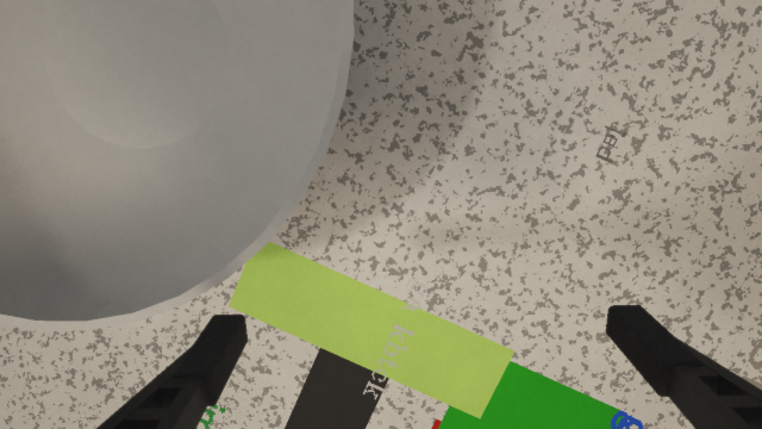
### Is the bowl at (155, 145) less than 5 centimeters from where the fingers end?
no

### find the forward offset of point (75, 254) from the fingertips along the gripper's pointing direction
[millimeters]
48 millimeters

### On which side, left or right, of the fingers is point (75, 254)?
left

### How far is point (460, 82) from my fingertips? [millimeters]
100 millimeters

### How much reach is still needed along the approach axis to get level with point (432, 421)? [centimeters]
5.5 centimeters

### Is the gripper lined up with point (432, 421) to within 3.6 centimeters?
no

